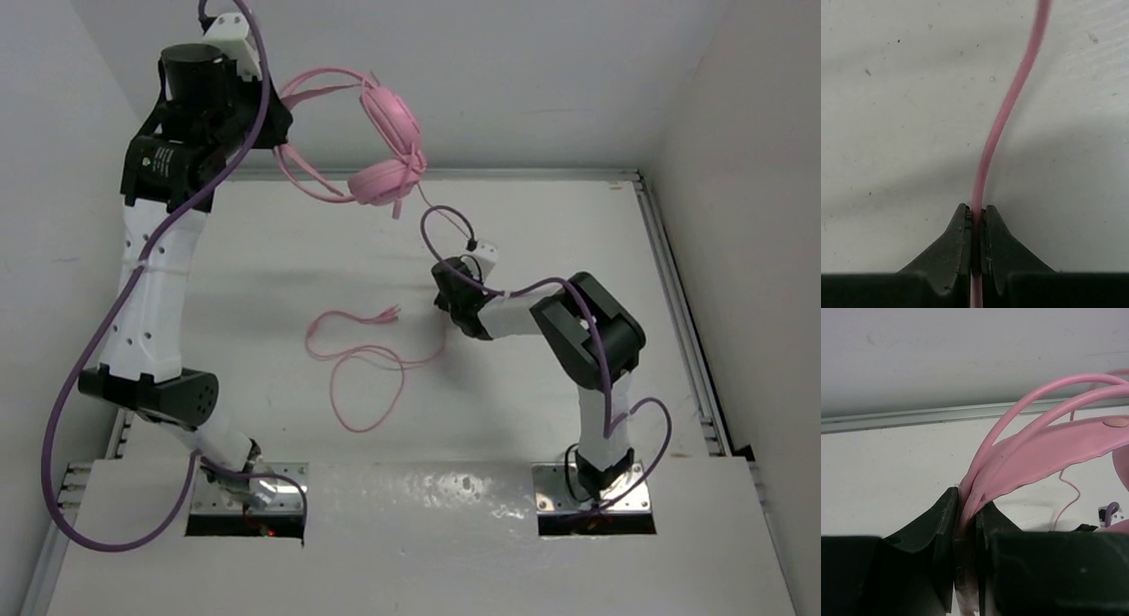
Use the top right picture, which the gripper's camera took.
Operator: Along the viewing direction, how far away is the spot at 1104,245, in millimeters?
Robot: 139
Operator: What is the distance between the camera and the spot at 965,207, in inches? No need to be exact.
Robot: 6
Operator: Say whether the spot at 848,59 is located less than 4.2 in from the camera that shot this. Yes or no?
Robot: No.
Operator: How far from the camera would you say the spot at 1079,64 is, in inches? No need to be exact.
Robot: 6
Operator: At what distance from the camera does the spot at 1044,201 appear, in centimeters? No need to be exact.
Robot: 15
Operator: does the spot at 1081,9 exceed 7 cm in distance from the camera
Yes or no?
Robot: Yes.
